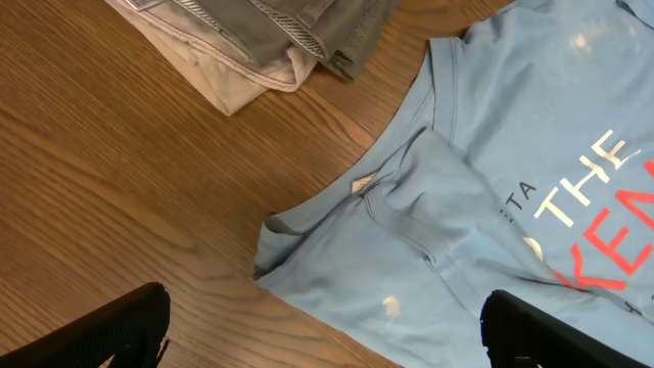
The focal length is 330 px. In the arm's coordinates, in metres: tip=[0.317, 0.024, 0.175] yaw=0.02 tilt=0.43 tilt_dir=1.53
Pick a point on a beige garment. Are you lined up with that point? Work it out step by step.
Beige garment: pixel (200, 52)
Going straight down, the gripper lands at: (321, 219)
Error right in the image: about -0.091 m
Error up in the image: about 0.128 m
Image right, in the arm's axes = (cos(yaw), sin(yaw)) = (cos(0.02), sin(0.02)) = (1.000, 0.020)
Image up, in the arm's axes = (-sin(yaw), cos(yaw)) = (-0.020, 1.000)
Move = error right * image right + error up * image up = -0.091 * (1.000, 0.020) + 0.128 * (-0.020, 1.000) = (-0.094, 0.126) m
Target = tip + move = (0.317, 0.024) + (-0.094, 0.126) = (0.223, 0.150) m
Length of the move = sqrt((-0.094)^2 + 0.126^2) = 0.157 m
Lined up (within 0.02 m)? 0.157 >= 0.02, so no
